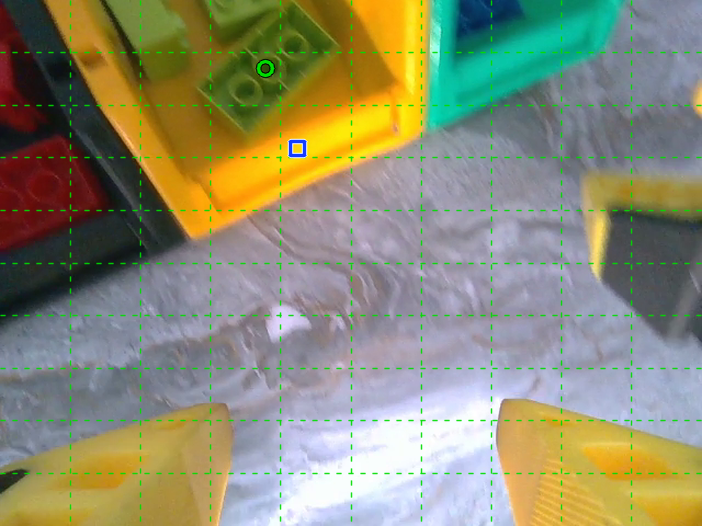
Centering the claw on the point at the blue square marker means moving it 28 mm left and 37 mm up.
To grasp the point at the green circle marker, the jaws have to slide left.
